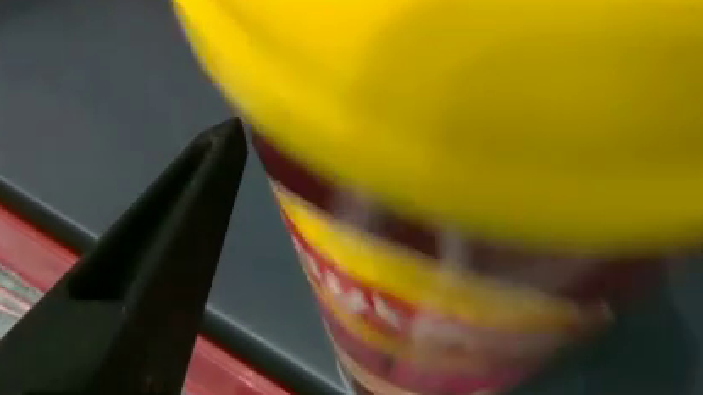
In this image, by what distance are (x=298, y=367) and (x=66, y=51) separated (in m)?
0.203

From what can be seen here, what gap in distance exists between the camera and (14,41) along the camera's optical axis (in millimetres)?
303

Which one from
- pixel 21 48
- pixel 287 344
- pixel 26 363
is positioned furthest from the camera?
pixel 21 48

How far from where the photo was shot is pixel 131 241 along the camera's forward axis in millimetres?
91

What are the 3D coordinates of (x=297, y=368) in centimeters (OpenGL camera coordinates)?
(-1.9, -6.4, -22.1)

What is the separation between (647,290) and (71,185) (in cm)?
25.4

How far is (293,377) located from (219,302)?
42 millimetres

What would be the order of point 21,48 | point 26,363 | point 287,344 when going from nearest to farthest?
point 26,363
point 287,344
point 21,48

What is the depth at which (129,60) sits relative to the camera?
0.297m

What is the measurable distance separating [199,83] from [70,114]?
60 millimetres

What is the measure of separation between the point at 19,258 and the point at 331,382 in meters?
0.140

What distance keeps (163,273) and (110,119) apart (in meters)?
0.214

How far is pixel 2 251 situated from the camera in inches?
9.94

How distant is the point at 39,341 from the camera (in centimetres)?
7.6

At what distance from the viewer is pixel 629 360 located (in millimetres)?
219

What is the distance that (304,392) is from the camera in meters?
0.218

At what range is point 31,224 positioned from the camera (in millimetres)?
256

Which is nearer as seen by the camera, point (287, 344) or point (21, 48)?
point (287, 344)

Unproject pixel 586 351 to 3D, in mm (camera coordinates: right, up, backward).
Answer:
(95, -62, -220)

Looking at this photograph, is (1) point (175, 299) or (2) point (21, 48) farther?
(2) point (21, 48)

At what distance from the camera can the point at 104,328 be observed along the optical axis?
0.077 m

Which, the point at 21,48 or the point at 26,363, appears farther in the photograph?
the point at 21,48

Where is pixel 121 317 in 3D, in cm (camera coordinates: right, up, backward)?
(-2.9, -1.5, -7.8)
